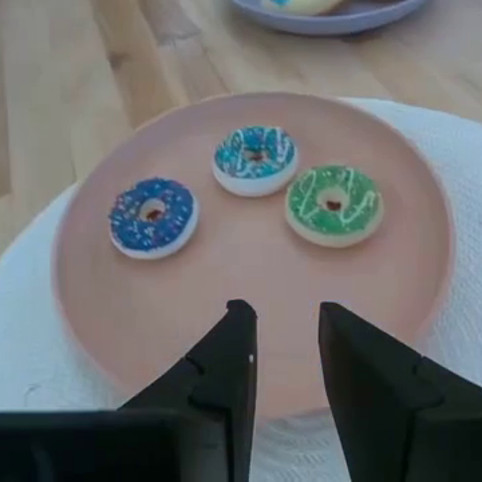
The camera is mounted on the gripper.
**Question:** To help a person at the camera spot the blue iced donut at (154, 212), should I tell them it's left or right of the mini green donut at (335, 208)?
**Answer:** Left

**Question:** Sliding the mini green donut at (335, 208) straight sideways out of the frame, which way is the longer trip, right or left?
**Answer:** Left

